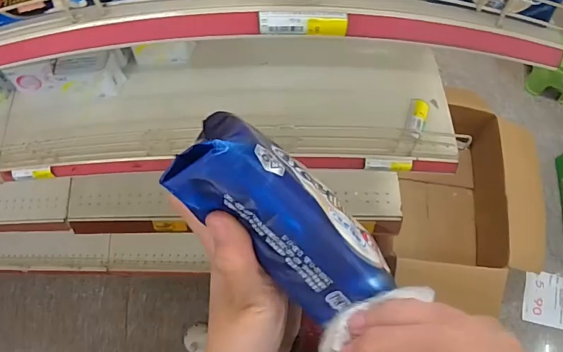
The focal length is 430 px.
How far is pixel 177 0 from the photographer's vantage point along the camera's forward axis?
37.1 centimetres

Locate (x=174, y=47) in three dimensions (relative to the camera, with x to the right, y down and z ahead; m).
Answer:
(-0.169, -0.220, 0.688)

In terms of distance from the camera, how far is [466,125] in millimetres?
1550

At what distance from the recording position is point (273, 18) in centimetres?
37.8

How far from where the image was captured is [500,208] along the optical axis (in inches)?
51.75

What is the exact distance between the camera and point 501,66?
177.4cm

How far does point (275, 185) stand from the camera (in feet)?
0.615

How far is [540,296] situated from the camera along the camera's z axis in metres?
1.433

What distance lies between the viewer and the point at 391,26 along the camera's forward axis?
0.385m

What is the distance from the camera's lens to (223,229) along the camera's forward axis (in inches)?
7.58
